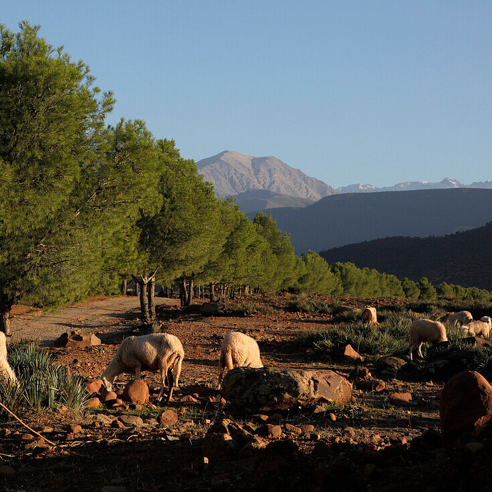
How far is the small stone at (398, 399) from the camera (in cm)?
798.4
